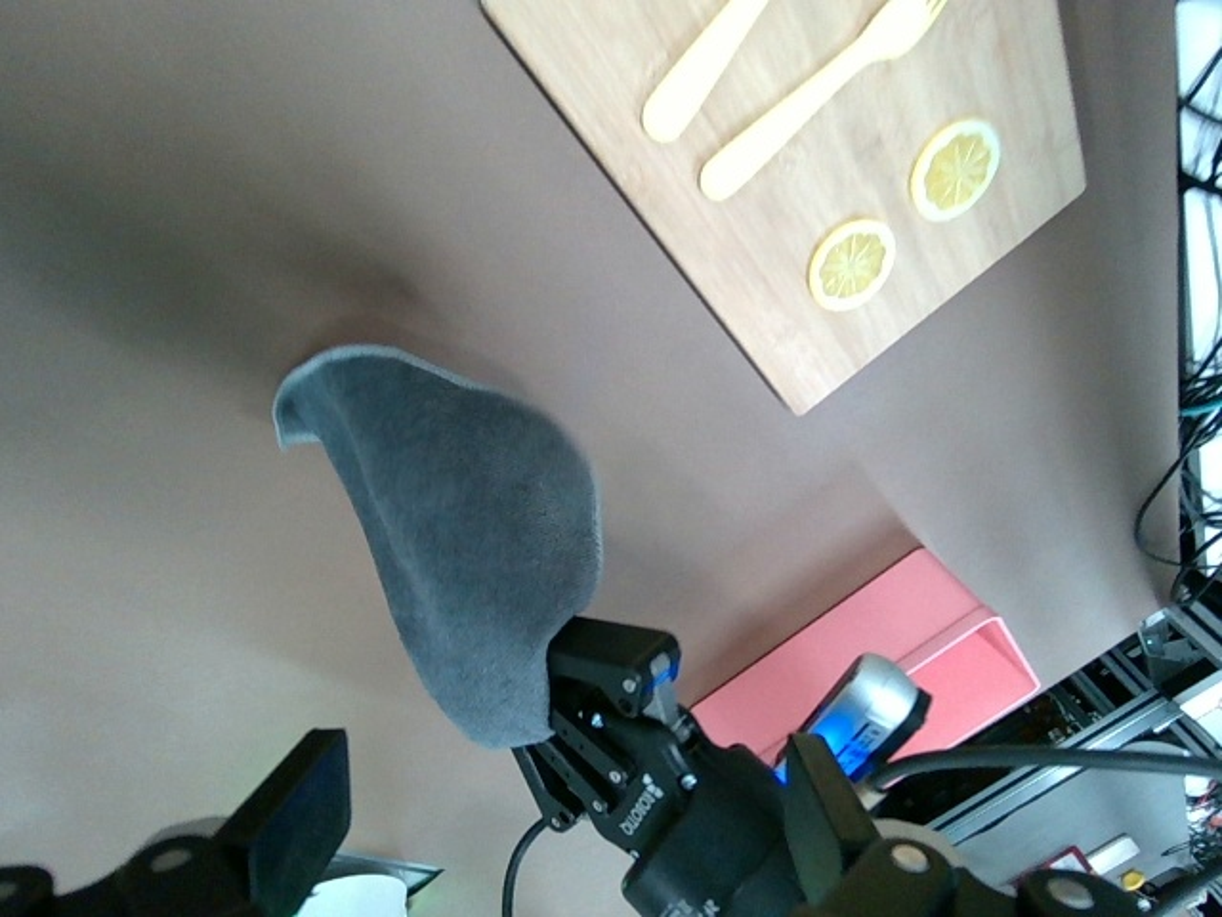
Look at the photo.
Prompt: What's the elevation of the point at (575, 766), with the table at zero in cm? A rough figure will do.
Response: It's 23 centimetres up.

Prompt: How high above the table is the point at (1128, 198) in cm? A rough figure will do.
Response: Its height is 0 centimetres.

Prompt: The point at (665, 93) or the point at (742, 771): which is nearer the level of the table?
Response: It's the point at (665, 93).

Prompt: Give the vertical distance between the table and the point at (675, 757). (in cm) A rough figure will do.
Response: Its height is 25 centimetres.

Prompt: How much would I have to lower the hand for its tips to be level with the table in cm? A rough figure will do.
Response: The drop is 29 centimetres.

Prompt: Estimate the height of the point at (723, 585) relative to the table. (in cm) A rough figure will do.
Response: Its height is 0 centimetres.

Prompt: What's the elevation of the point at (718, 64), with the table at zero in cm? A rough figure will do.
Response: Its height is 2 centimetres.

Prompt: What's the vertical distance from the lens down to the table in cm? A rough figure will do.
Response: It's 37 centimetres up.

